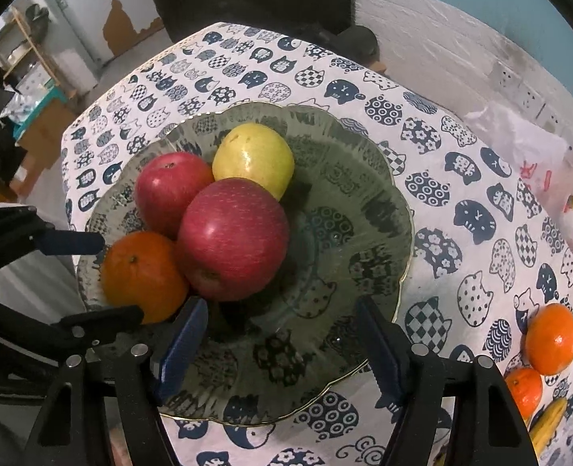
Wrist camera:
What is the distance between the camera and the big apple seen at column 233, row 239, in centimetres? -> 12.4 centimetres.
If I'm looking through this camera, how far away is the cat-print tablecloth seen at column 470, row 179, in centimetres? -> 17.2 centimetres.
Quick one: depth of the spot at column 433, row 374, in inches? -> 2.3 inches.
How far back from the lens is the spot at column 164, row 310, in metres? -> 0.144 metres.
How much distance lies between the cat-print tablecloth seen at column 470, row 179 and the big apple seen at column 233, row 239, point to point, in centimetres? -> 20.5 centimetres.
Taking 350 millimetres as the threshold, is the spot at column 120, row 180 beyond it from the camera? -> No.
